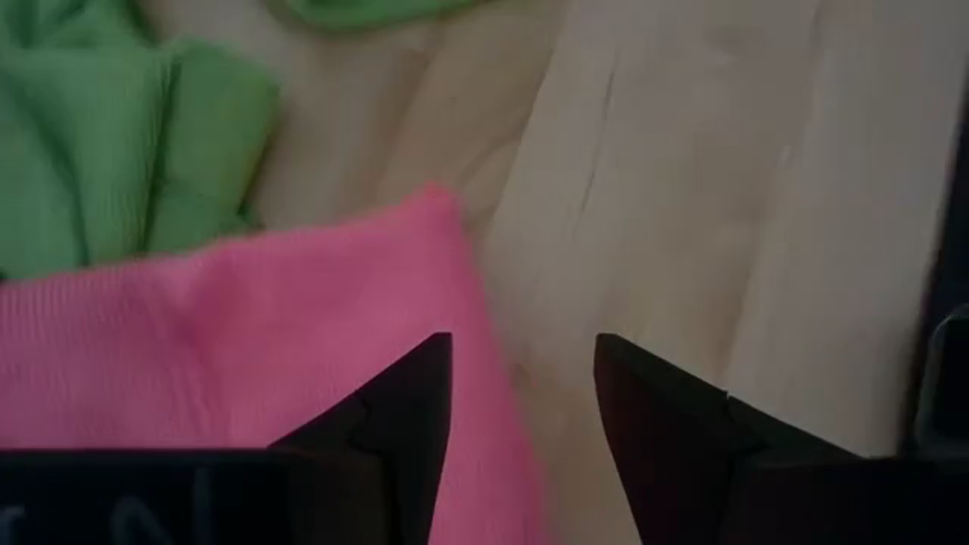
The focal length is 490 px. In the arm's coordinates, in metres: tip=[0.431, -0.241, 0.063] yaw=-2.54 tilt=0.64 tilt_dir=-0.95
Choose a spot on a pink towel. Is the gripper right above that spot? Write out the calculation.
Pink towel: pixel (190, 350)
Going straight down, the gripper lands at: (521, 382)
Gap right in the picture ~ -0.101 m
Gap up in the picture ~ 0.007 m
Picture right, in the arm's axes = (cos(yaw), sin(yaw)) = (cos(-2.54), sin(-2.54)) = (-0.824, -0.566)
Picture up, in the arm's axes = (-sin(yaw), cos(yaw)) = (0.566, -0.824)
Move = gap right * picture right + gap up * picture up = -0.101 * (-0.824, -0.566) + 0.007 * (0.566, -0.824) = (0.087, 0.051) m
Target = tip + move = (0.431, -0.241) + (0.087, 0.051) = (0.518, -0.190) m
Length of the move = sqrt(0.087**2 + 0.051**2) = 0.101 m
Lined up (within 0.02 m)? 0.101 >= 0.02, so no
